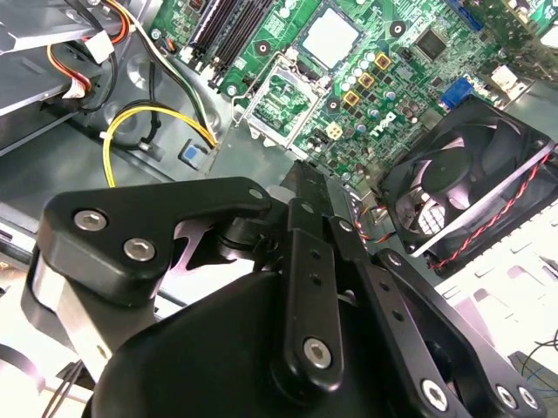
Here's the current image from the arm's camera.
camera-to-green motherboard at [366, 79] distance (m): 0.279
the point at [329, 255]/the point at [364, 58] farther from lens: point at [364, 58]
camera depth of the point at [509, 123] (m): 0.201
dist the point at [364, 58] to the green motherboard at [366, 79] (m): 0.016
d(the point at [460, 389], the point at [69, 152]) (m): 0.328
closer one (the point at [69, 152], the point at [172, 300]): point at [172, 300]
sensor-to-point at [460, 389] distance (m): 0.090
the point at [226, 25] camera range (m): 0.267
